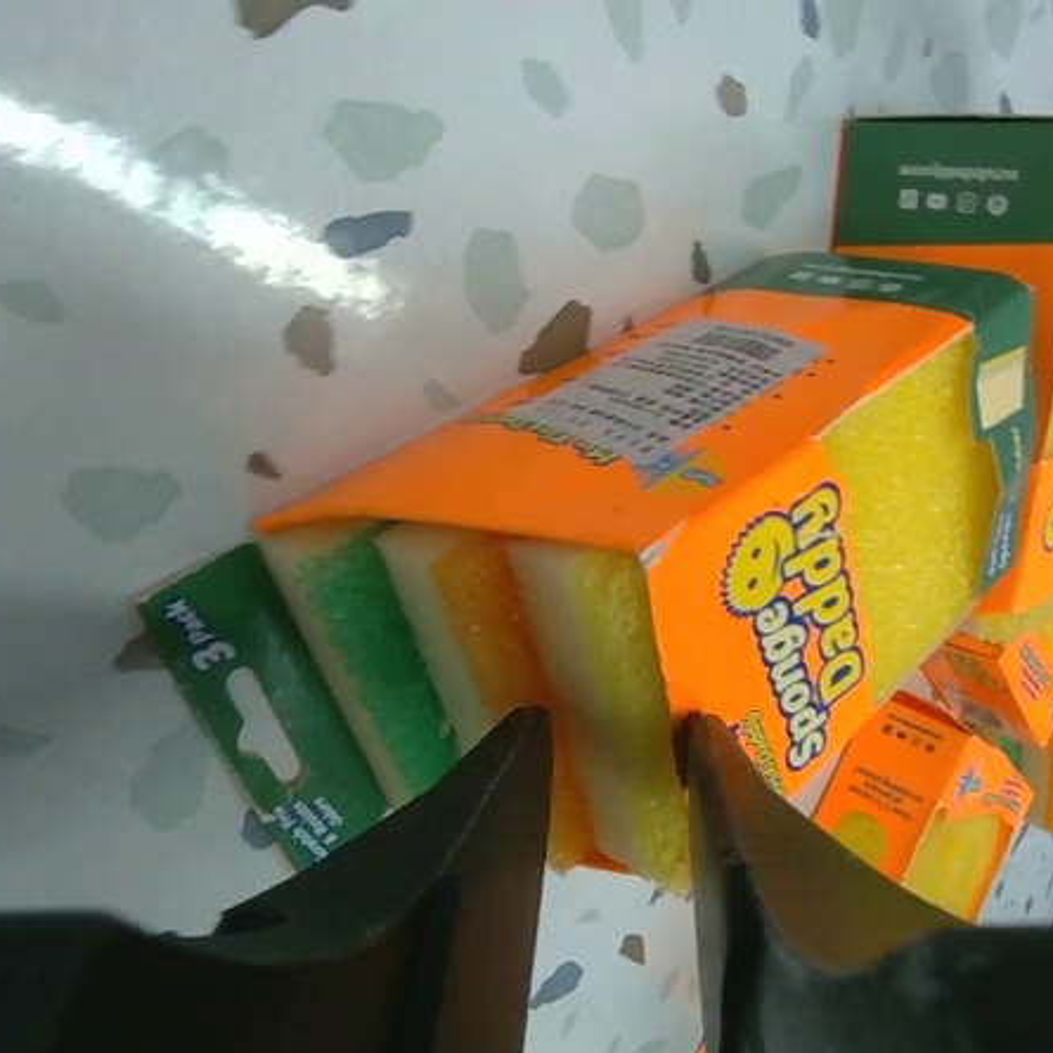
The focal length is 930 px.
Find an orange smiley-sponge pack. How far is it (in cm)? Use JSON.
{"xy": [753, 507], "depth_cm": 13.4}
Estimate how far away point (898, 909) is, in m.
0.074
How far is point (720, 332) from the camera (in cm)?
18.1
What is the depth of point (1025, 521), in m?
0.211
